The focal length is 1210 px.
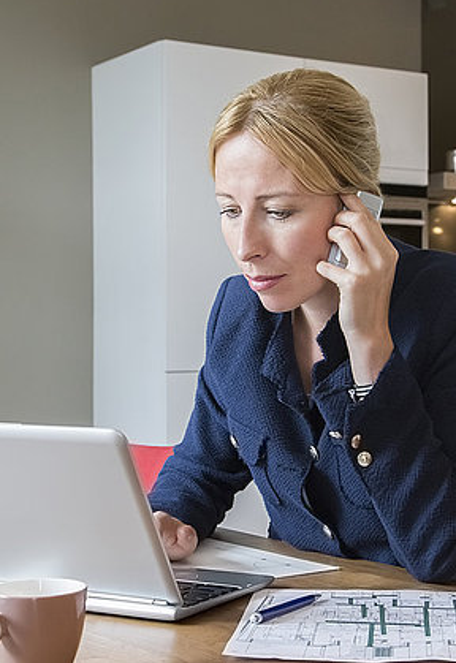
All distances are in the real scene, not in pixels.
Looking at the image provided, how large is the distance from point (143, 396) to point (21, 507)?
303 cm

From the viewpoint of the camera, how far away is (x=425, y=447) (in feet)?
4.93

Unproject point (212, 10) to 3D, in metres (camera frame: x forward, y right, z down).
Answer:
(4.97, -0.06, -1.31)

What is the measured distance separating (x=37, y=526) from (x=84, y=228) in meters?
3.39

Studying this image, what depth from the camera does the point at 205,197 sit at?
14.0 ft

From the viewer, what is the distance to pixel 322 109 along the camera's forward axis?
1.67 meters

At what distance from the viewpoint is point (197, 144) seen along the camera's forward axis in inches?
168

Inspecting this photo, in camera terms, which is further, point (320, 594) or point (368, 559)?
point (368, 559)

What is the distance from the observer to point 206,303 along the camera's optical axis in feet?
14.0

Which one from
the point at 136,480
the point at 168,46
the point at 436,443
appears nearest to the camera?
the point at 136,480

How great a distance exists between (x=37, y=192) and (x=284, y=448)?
3.02 m

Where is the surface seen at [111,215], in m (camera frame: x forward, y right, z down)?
(4.54, -0.43, -0.43)

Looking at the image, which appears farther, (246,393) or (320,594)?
(246,393)

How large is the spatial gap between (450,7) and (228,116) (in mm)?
4036

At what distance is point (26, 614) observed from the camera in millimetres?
1050

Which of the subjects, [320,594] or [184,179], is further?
[184,179]

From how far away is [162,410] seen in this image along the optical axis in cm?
421

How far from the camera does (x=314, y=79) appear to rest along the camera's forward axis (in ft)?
5.61

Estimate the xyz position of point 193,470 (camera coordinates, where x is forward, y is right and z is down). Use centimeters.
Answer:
(190, -5, 22)

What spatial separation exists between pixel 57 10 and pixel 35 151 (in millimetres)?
552

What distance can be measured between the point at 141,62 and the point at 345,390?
3.00 meters

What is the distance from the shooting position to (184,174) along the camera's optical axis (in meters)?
4.23

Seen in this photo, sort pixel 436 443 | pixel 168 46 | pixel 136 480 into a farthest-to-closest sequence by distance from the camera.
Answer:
pixel 168 46, pixel 436 443, pixel 136 480
